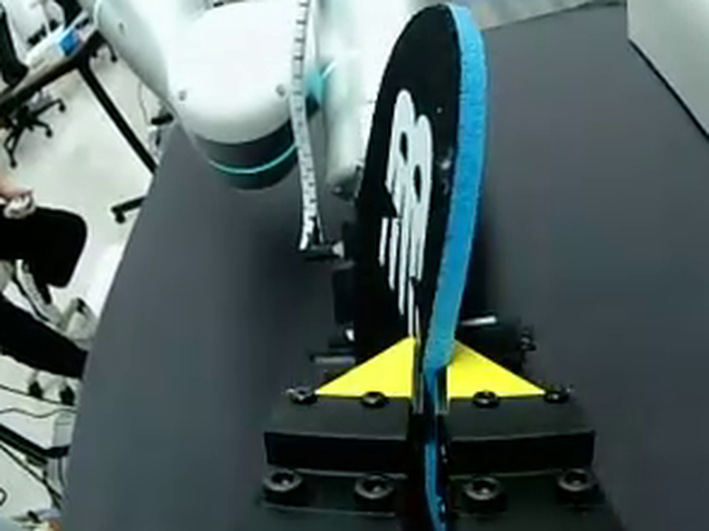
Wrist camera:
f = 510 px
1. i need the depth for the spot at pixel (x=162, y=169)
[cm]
Along the camera's viewing axis, the spot at pixel (x=162, y=169) is 70.0 centimeters out.
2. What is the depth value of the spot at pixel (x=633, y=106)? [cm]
The spot at pixel (x=633, y=106) has a depth from the camera of 44.1 centimeters.
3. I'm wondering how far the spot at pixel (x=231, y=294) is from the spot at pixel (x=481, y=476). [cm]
The vector from the spot at pixel (x=481, y=476) to the spot at pixel (x=231, y=294) has a length of 44.4 centimeters.
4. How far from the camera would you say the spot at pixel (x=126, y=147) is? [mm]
Looking through the camera, the spot at pixel (x=126, y=147) is about 2759 millimeters away.
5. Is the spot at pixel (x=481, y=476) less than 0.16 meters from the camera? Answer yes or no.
yes
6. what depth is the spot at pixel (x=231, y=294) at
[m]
The spot at pixel (x=231, y=294) is at a depth of 0.498 meters.
